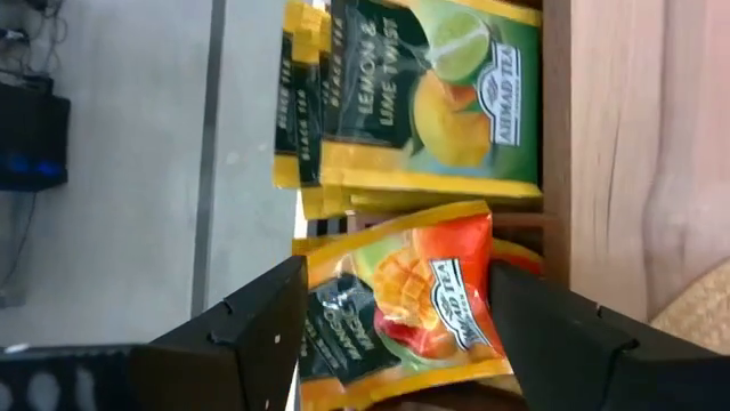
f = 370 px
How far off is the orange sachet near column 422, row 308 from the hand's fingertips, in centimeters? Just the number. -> 1.4
